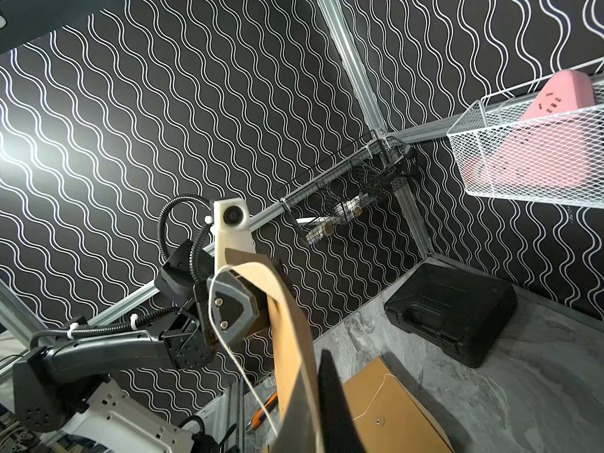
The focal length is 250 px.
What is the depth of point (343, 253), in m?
0.837
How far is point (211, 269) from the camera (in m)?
0.341
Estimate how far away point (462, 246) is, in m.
0.743
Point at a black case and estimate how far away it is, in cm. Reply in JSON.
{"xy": [452, 305], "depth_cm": 56.2}
